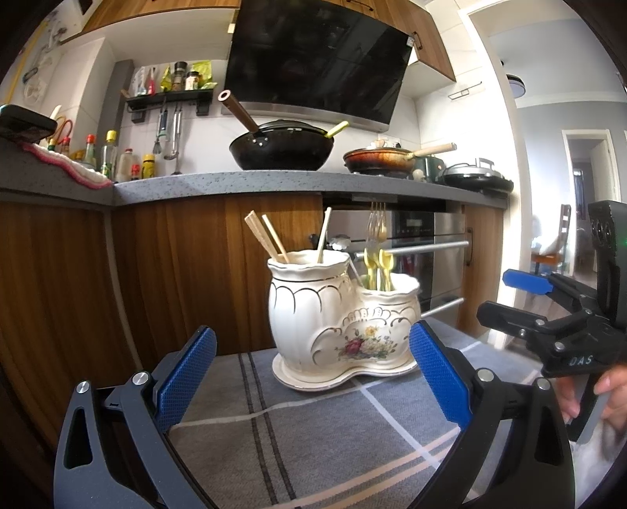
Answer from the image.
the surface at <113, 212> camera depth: 350 millimeters
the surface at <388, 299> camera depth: 231 millimeters
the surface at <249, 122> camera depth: 525 millimeters
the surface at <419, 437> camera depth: 161 millimeters
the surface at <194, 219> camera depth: 426 millimeters
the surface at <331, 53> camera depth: 798 millimeters
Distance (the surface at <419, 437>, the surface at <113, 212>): 588 millimeters
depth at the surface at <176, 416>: 61 millimeters
